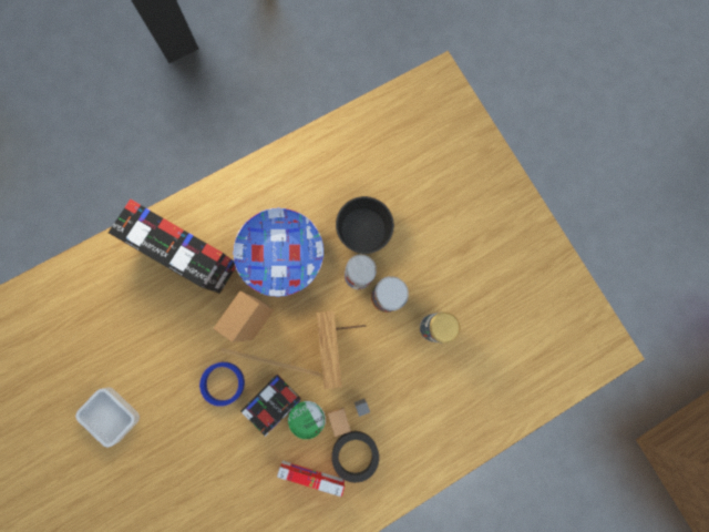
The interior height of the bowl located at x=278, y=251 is 5.6 cm.
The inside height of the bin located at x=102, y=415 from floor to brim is 2.3 cm.
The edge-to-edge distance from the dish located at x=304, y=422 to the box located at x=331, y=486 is 5.9 cm.
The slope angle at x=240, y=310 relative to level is 0°.
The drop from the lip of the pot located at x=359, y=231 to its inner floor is 5.5 cm.
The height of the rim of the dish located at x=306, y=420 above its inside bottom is 1.1 cm.
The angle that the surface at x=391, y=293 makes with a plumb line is 90°.
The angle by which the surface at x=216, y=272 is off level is 89°.
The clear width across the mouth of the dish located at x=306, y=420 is 8.2 cm.
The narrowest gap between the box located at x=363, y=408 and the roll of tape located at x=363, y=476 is 4.1 cm.
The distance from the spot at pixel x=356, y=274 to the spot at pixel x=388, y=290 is 7.9 cm.
